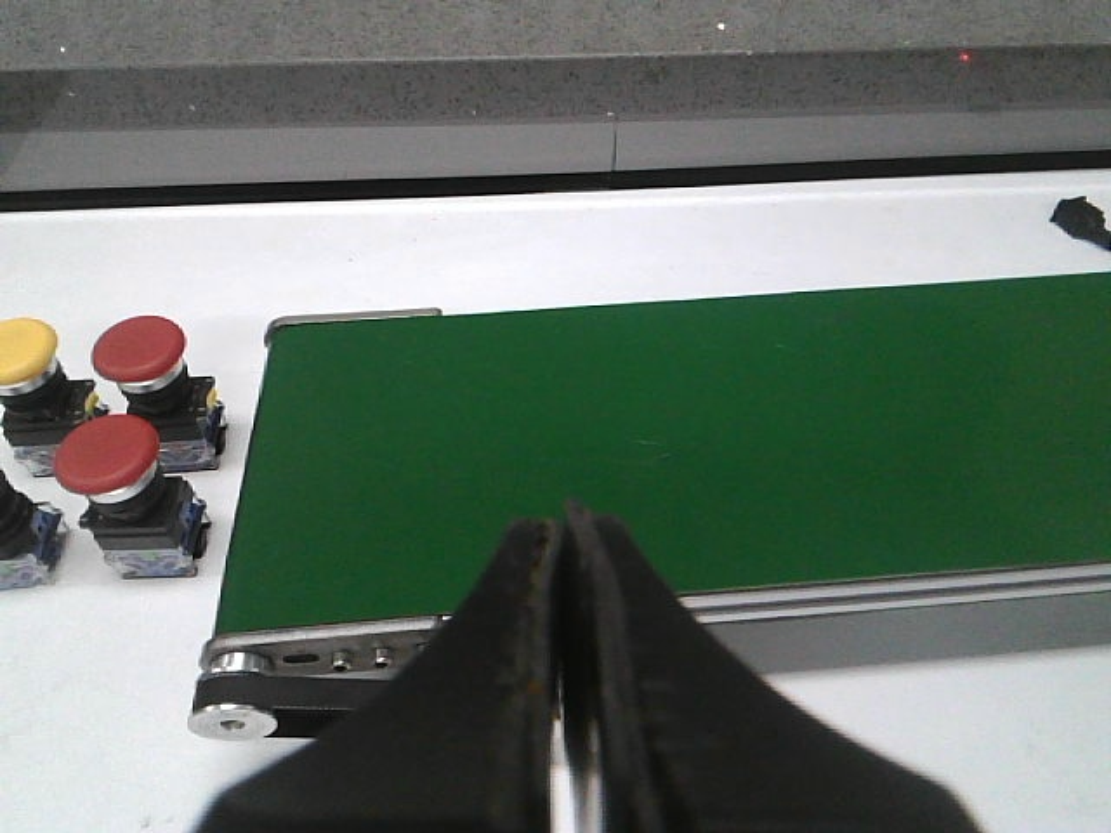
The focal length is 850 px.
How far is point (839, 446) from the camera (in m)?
0.340
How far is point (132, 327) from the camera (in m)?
0.376
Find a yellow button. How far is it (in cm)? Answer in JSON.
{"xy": [28, 339], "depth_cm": 37.1}
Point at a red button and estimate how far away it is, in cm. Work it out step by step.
Position in the image: (141, 347)
Edges: (94, 349), (183, 349)
Apparent span = 183 - 94 = 89 px
Physical span ≈ 3.7 cm
Distance from the camera = focal length * physical span / apparent span = 850 * 3.7 / 89 = 35.3 cm
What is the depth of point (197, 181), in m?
0.559
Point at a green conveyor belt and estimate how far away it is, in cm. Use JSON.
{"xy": [842, 434], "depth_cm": 34.4}
